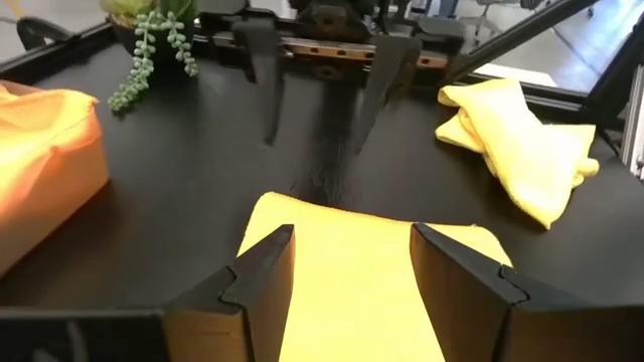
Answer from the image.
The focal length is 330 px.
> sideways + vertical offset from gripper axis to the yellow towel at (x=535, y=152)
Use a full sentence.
To line the gripper up with the yellow towel at (x=535, y=152) in its own frame, it should move 190 millimetres right and 21 millimetres down.
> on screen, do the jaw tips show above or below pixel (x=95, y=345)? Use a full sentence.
The jaw tips appear above pixel (x=95, y=345) in the 2D image.
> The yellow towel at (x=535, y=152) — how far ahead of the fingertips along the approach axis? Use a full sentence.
The fingertips would come level with the yellow towel at (x=535, y=152) after a forward move of 204 millimetres.
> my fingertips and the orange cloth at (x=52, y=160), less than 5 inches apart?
Nope
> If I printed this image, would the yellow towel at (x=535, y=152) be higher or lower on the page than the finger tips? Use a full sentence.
In the image, the yellow towel at (x=535, y=152) appears higher than the finger tips.
